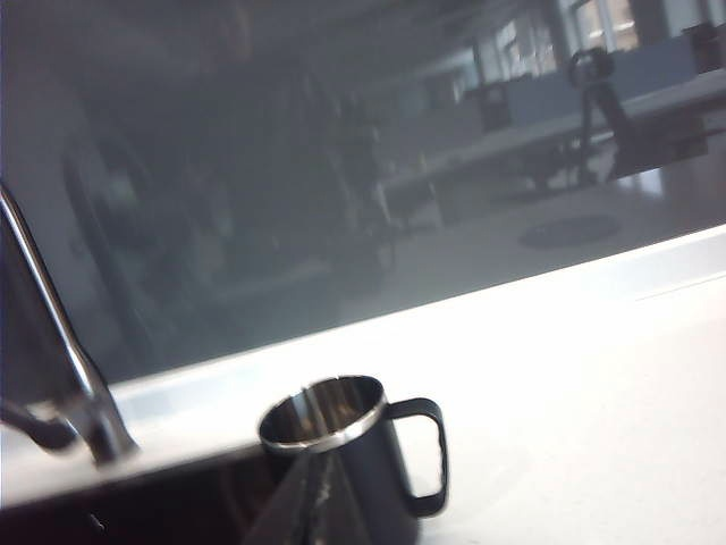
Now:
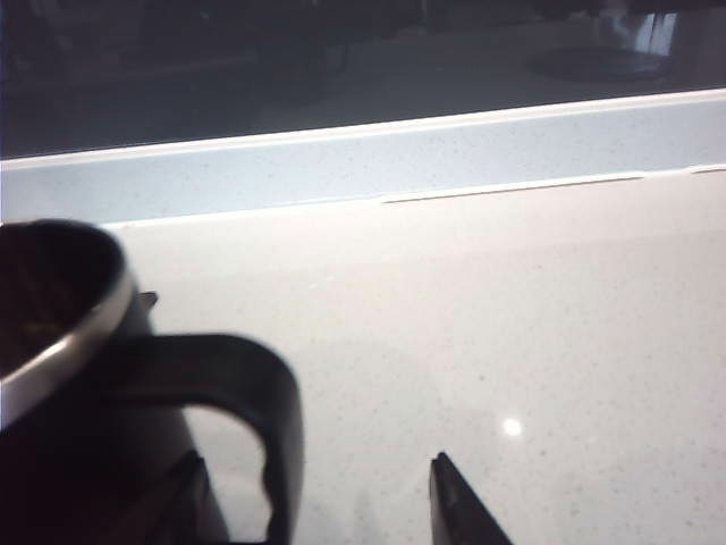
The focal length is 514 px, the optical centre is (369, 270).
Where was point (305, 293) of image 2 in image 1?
hidden
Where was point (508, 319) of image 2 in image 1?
[528, 402]
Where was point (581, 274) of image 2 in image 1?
[566, 372]
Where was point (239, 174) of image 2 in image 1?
[352, 349]
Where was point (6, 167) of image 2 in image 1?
[215, 370]
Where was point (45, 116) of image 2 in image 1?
[237, 336]
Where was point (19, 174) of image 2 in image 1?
[224, 373]
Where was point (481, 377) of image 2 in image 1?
[517, 431]
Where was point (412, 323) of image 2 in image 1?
[476, 414]
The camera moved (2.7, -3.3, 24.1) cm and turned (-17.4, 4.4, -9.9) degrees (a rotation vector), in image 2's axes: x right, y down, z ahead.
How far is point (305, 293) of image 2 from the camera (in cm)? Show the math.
In image 1: hidden, so can't triangulate
Depth ≈ 29.7 cm
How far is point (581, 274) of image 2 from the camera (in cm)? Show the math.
In image 1: (566, 372)
Lens distortion: small
Without the rotation = (566, 372) rotated by (17.4, -4.4, 9.9) degrees = (512, 242)
Shift in x = 512 − 581 = -69 px
Pixels from centre = 512 − 369 = 143 px
Depth = (focal length × move right − pixels from centre × move ahead) / shift = (514 × 2.7 − 143 × 24.1) / (-69) = (1387.8 − 3446.3) / (-69) = -2058.5 / (-69) = 29.8 cm
